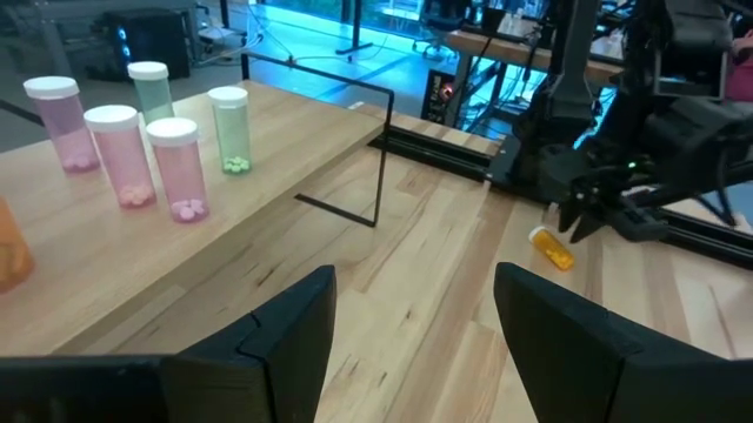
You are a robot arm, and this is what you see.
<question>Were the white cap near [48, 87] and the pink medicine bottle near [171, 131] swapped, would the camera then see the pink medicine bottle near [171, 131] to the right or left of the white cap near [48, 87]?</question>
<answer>left</answer>
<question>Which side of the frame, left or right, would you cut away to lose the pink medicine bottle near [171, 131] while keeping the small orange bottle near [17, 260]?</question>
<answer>right</answer>
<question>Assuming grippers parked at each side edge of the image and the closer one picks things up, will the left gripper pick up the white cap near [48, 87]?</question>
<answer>yes</answer>
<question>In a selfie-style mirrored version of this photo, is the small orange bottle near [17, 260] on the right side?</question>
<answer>yes</answer>
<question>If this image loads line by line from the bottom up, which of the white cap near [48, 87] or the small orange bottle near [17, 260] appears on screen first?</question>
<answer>the small orange bottle</answer>
